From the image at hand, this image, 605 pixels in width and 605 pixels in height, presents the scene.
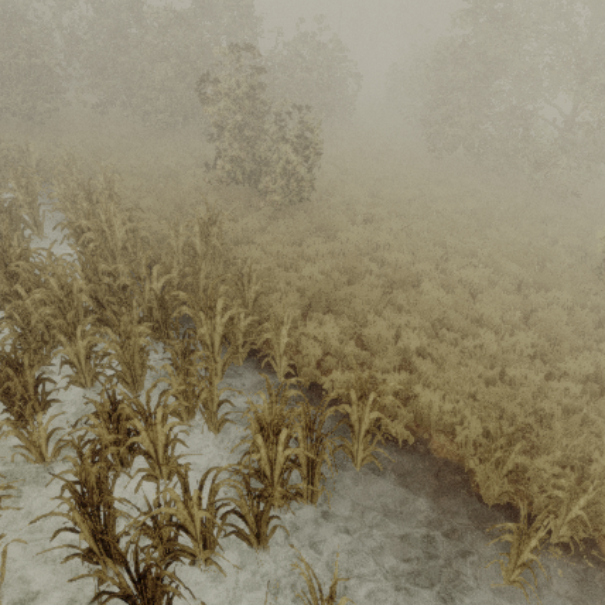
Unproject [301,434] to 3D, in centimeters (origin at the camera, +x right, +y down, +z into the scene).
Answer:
(2, 137, 509)

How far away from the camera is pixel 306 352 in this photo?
7.62m

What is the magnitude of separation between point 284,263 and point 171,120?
12554mm

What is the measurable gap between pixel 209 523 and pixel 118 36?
804 inches

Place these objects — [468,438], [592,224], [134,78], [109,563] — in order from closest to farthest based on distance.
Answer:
[109,563] → [468,438] → [592,224] → [134,78]

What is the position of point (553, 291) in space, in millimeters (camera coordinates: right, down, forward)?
(5624, -252, 9644)

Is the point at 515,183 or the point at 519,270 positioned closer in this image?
the point at 519,270

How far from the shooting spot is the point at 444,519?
5.81m

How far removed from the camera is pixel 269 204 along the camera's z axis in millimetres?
12838

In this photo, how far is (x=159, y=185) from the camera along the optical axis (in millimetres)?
14878

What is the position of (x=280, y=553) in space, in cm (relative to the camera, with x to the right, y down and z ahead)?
(-21, 281, 565)

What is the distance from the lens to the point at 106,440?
5.47m

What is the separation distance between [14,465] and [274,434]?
386cm

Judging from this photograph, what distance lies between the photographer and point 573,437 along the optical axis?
21.1 feet

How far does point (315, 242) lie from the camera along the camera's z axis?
11.6m

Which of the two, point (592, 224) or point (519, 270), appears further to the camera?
point (592, 224)

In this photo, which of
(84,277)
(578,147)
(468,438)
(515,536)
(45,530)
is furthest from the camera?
(578,147)

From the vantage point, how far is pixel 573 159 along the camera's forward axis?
14.8m

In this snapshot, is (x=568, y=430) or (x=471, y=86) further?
(x=471, y=86)

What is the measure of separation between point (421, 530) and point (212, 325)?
3889 millimetres

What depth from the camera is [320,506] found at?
6.03 m

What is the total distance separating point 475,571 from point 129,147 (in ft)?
61.1

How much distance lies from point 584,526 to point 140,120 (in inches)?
896
